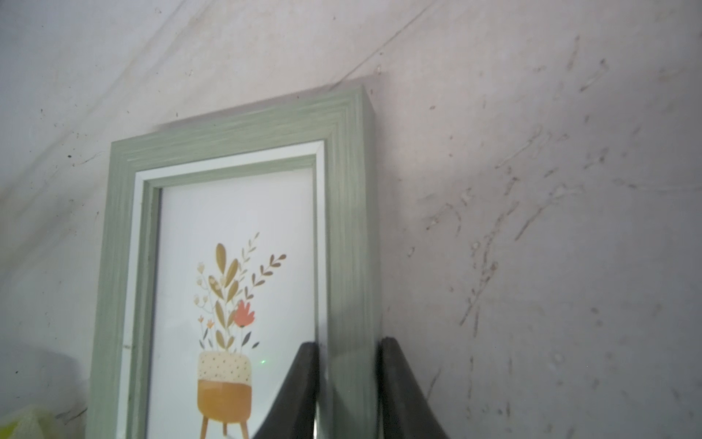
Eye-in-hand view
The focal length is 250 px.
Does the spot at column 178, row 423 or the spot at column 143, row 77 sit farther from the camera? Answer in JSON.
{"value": "spot at column 143, row 77"}

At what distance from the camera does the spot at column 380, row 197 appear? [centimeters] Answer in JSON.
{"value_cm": 10.4}

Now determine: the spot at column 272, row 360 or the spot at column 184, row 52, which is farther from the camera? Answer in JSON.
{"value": "spot at column 184, row 52"}

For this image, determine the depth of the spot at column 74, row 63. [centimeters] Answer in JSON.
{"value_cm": 20.1}

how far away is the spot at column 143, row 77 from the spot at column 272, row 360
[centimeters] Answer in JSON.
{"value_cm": 18.9}

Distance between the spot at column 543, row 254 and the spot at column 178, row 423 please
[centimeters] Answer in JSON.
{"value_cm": 17.2}

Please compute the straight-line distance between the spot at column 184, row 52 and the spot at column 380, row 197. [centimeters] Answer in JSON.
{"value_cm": 15.5}

